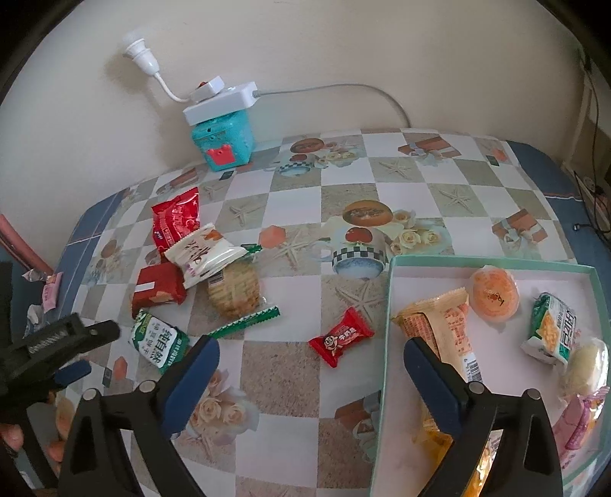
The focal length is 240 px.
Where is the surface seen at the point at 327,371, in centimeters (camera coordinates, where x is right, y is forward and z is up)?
(1.4, 16.9, -7.8)

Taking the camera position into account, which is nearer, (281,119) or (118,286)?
(118,286)

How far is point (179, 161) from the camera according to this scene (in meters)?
0.389

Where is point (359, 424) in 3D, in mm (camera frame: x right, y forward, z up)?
(37, 143, -114)

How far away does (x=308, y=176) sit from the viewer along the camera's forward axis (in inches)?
11.49

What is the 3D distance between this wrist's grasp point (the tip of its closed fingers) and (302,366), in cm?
6.0

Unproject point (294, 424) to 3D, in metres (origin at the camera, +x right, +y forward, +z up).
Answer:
(-0.011, 0.150, -0.117)

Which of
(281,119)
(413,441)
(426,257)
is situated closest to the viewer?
(413,441)

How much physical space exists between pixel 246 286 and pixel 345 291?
0.278ft

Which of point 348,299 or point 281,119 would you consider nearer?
point 348,299

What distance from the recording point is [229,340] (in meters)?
0.194

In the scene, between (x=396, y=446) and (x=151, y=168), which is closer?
(x=396, y=446)

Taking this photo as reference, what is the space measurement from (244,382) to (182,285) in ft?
0.391

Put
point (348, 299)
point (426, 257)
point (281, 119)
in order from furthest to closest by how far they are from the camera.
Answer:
point (281, 119)
point (348, 299)
point (426, 257)

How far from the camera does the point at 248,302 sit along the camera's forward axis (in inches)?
7.51

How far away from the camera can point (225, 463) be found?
0.135 metres

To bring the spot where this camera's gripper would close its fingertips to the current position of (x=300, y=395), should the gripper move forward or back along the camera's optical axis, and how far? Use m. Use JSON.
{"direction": "forward", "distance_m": 0.033}

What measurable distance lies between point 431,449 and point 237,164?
16.68 inches

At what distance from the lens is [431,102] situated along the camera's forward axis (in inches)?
11.20

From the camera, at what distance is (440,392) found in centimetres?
6.8

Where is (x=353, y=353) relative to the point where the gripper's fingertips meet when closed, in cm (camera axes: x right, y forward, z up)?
(3.3, 4.3, -2.9)

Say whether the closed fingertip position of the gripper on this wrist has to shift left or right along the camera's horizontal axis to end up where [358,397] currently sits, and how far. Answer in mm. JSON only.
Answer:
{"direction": "right", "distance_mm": 36}

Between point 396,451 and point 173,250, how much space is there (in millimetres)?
275

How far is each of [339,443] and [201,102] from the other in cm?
42.6

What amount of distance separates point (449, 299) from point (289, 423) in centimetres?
15.1

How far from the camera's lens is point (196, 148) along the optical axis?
1.212 feet

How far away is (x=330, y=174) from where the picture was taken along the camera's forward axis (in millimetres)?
288
